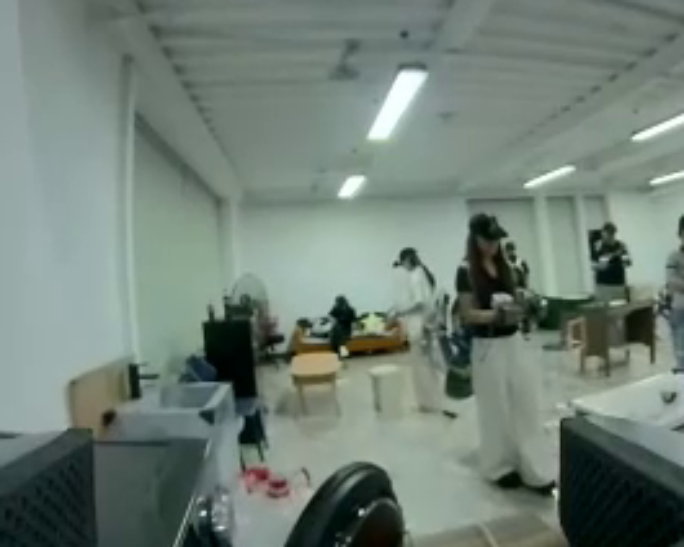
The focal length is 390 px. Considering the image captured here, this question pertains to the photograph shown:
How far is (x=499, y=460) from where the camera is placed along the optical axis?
220.5 cm

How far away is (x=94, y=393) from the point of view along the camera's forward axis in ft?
4.906

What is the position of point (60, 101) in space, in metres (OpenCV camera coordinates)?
(-1.181, -0.707, 1.313)

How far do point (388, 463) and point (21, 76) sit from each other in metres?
3.002

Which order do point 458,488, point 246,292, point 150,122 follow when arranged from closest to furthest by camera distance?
1. point 458,488
2. point 150,122
3. point 246,292

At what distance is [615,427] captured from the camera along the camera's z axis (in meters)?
0.096

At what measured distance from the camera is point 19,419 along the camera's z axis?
3.345ft

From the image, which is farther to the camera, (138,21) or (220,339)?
(220,339)

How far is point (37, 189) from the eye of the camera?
1193 mm

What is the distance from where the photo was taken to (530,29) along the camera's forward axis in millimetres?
2254

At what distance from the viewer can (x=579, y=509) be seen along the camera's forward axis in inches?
3.69

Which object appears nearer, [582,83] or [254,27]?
[254,27]

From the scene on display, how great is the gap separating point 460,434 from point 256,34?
3.352 meters

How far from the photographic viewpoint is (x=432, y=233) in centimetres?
544.6

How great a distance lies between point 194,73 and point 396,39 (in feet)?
4.965

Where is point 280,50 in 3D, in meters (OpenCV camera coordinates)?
(-0.425, -1.556, 2.432)

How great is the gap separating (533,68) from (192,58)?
2.678m

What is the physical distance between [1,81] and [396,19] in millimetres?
2166

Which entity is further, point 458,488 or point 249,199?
point 249,199

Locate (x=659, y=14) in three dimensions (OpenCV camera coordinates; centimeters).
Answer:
(222.0, -172.9, 192.0)

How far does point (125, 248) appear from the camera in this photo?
1952 millimetres

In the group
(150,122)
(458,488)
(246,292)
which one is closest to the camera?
(458,488)

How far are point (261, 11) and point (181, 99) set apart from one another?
117.1 cm
